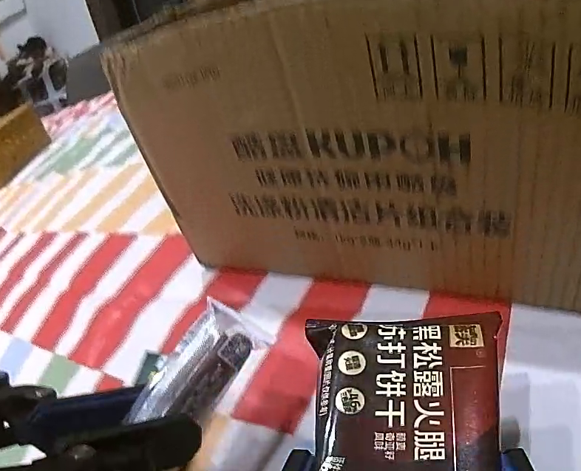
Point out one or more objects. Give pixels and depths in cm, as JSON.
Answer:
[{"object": "box", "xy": [401, 139], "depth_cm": 16.3}]

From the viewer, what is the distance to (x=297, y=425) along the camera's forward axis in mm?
184

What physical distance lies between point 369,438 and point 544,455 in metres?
0.086

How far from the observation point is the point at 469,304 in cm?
20.4

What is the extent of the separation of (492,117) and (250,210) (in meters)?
0.128

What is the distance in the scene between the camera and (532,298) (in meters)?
0.186

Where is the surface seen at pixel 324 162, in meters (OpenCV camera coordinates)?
(0.013, -0.030, 0.188)

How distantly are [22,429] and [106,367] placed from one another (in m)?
0.132

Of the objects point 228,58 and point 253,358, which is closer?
point 228,58

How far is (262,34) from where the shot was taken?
0.157 meters

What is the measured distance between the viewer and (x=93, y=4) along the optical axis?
1786 mm

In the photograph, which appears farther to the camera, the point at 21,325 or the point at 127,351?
the point at 21,325

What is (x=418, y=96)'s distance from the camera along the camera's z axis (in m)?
0.147

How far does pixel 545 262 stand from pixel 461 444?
0.104 m

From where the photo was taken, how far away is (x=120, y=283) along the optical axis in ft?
1.030

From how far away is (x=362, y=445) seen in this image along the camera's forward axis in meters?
0.105

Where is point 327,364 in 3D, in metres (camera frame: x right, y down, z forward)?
(0.010, 0.036, 0.126)

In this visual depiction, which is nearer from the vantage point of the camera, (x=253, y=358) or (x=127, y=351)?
(x=253, y=358)
